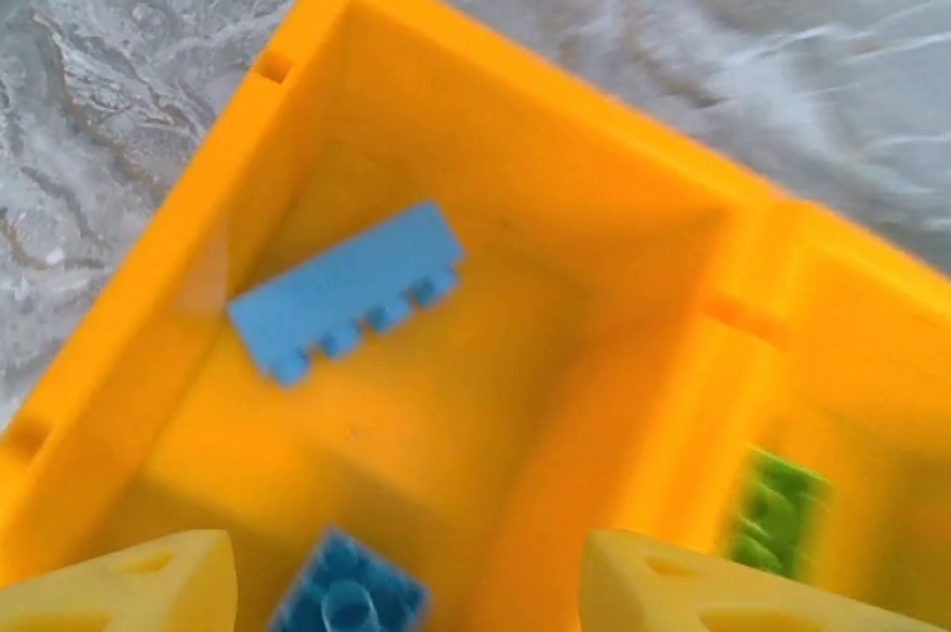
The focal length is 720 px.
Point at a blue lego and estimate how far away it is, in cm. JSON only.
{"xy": [397, 263], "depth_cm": 19.3}
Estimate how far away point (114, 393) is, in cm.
14.3
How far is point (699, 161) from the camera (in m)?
0.166
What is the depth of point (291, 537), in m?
0.203
